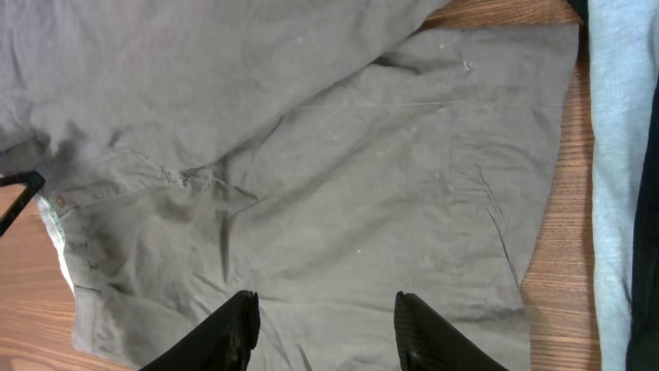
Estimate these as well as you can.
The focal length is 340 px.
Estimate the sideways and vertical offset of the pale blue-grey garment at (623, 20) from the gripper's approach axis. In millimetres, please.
152 mm to the right, 77 mm up
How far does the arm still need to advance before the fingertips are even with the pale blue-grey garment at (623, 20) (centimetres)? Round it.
~12 cm
